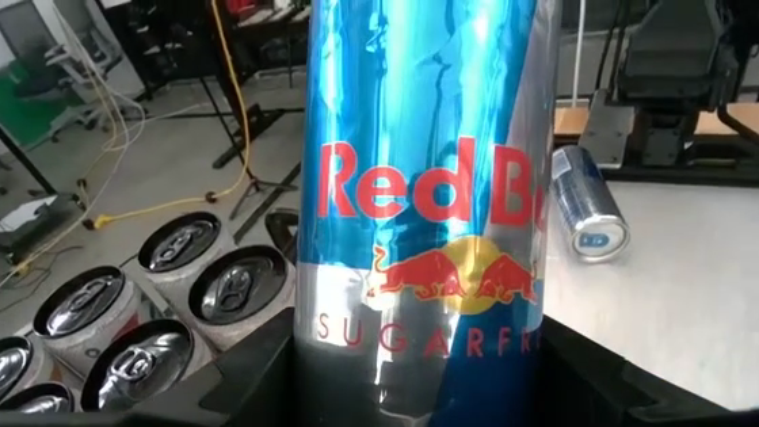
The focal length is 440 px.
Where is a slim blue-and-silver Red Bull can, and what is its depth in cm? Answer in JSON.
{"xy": [433, 69], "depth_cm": 7.1}
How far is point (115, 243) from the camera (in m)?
2.371
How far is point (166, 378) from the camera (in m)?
0.188
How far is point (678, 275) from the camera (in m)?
0.379
